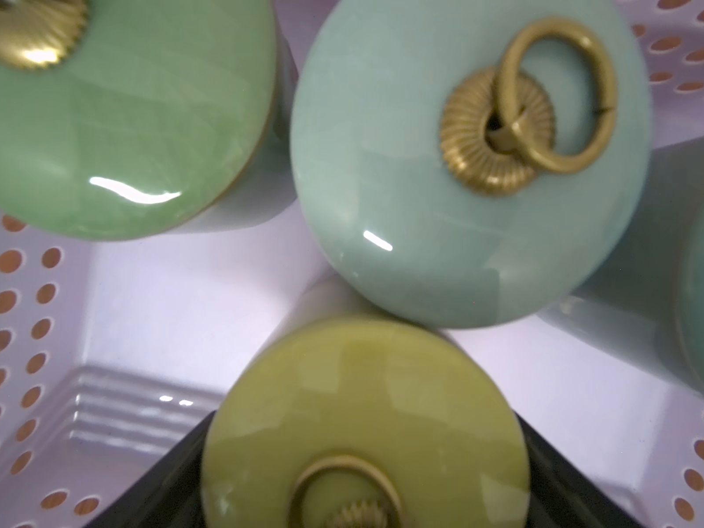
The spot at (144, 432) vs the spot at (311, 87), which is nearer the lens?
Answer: spot at (311, 87)
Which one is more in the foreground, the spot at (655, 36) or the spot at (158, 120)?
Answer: spot at (158, 120)
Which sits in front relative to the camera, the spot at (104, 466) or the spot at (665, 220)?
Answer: spot at (665, 220)
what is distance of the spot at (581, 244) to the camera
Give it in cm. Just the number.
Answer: 6.2
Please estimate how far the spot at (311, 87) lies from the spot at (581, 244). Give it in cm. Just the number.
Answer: 6.6
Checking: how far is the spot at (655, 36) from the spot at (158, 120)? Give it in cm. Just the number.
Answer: 16.5
